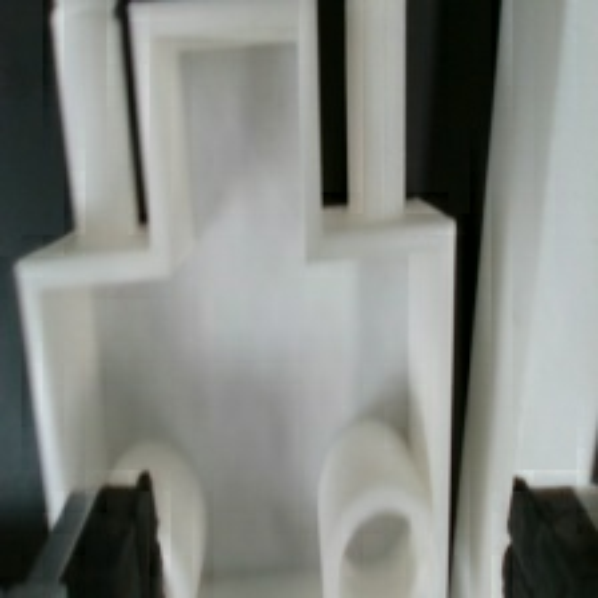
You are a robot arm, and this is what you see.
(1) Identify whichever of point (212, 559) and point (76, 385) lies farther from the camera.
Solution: Point (212, 559).
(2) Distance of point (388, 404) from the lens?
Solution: Roughly 13.1 cm.
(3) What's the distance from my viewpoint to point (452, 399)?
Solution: Roughly 13.3 cm.
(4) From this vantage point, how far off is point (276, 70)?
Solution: Roughly 11.7 cm.
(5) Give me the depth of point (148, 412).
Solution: Roughly 12.9 cm.
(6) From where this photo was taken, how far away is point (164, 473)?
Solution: Roughly 12.3 cm.
